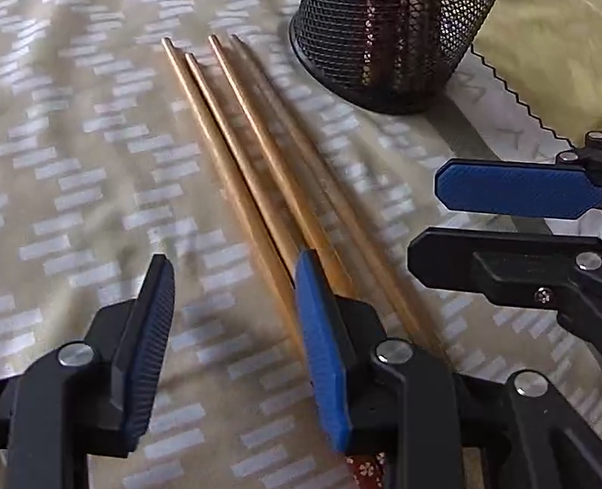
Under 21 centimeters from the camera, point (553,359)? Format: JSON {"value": true}
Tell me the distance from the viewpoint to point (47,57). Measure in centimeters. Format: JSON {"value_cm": 15.7}
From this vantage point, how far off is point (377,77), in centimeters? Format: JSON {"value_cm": 18.2}
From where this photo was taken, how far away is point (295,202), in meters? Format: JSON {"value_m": 0.156}
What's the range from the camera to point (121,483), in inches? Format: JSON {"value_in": 4.2}
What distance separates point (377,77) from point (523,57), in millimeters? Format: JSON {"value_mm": 142}
